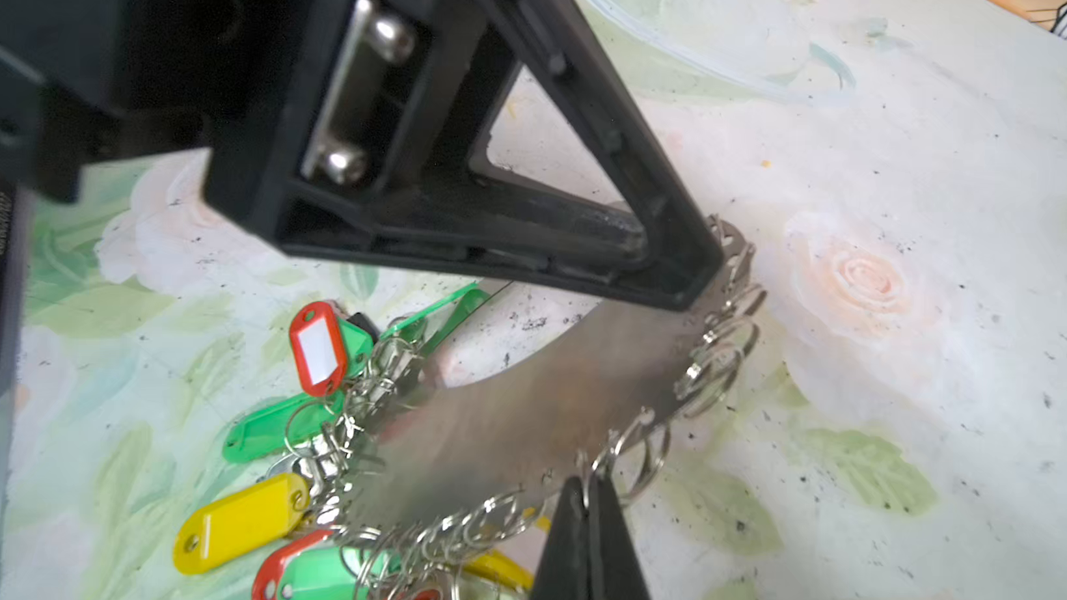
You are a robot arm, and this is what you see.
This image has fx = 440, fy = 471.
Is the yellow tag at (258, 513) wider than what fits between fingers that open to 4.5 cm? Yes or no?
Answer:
no
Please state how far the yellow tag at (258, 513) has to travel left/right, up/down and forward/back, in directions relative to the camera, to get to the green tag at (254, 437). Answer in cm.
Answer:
left: 1.3 cm, up: 2.1 cm and forward: 1.6 cm
